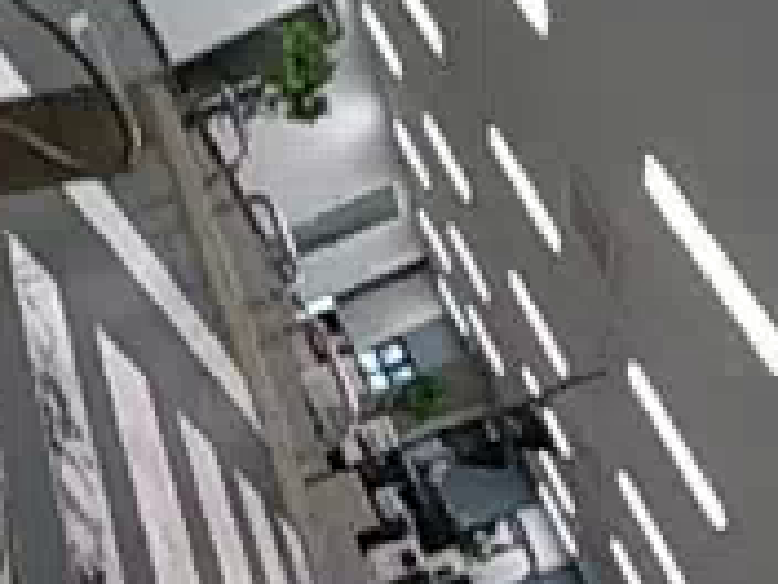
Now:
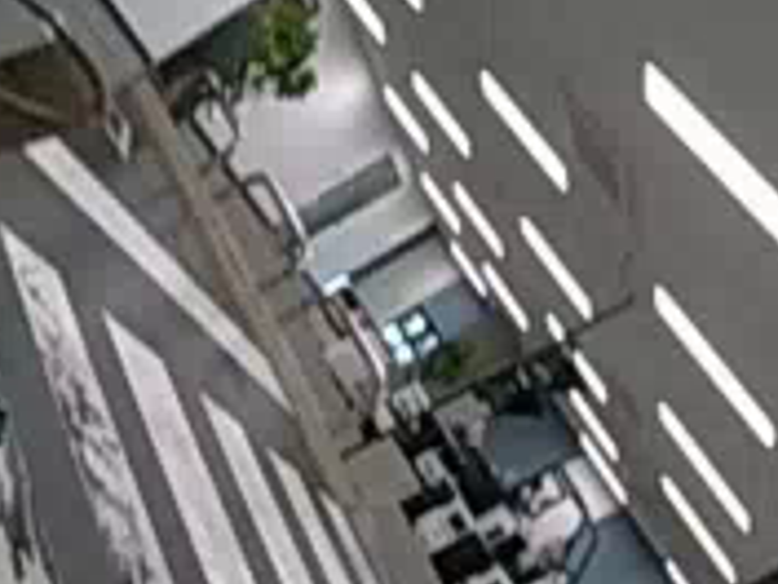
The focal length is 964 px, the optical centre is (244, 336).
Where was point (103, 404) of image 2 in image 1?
[85, 420]
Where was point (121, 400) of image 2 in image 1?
[102, 418]
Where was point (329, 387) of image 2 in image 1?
[301, 410]
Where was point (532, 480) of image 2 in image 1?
[487, 524]
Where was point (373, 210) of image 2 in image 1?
[367, 236]
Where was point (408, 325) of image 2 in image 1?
[386, 353]
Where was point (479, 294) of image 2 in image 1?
[461, 334]
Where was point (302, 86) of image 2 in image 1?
[314, 111]
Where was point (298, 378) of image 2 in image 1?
[272, 398]
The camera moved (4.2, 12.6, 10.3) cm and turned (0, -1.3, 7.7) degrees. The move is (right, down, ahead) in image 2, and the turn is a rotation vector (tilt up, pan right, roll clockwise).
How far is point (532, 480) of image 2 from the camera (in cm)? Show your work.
Same point in image 1: (487, 524)
Lens distortion: small
With the camera's turn undone = (487, 524) rotated by (0, 1.3, -7.7) degrees = (534, 489)
Parallax in y = 489 - 480 = 9 px, too small to triangulate
Depth ≈ 928.7 cm
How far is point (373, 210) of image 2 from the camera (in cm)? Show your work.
Same point in image 1: (367, 236)
Lens distortion: small
With the camera's turn undone = (367, 236) rotated by (0, 1.3, -7.7) degrees = (375, 219)
Parallax in y = 219 - 210 = 9 px, too small to triangulate
Depth ≈ 773.0 cm
